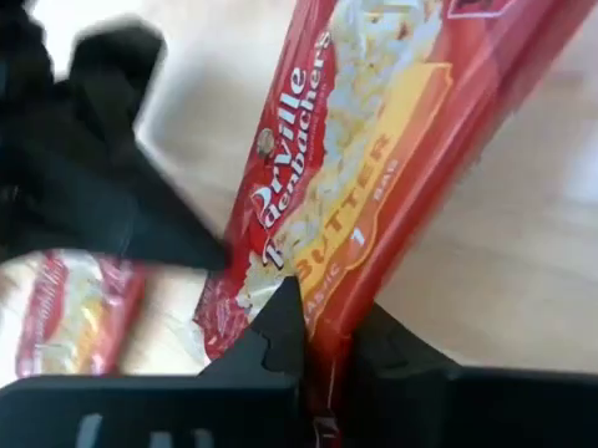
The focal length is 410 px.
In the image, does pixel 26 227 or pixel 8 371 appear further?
pixel 8 371

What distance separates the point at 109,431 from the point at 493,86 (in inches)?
2.70

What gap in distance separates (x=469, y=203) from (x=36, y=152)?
12.1 cm

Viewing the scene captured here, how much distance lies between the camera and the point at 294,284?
0.321 feet

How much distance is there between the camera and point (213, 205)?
0.168m

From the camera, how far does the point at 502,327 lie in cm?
10.0

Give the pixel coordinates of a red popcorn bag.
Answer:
(389, 162)

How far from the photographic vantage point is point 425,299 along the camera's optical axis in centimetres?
11.2

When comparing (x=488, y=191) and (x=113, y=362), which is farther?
(x=113, y=362)

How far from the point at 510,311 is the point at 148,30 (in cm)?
17.6

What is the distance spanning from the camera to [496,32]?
0.065 metres

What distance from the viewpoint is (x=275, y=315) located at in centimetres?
8.0

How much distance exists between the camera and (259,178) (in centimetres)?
13.3

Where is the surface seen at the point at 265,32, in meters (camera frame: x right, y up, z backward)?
(-0.013, 0.076, -0.160)

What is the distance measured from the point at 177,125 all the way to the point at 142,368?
0.397 ft

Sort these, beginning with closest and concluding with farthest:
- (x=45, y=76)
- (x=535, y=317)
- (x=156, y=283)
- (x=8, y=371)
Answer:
1. (x=535, y=317)
2. (x=45, y=76)
3. (x=156, y=283)
4. (x=8, y=371)

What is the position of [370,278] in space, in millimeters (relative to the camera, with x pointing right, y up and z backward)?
(14, -10, -79)

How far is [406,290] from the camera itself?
0.115 metres
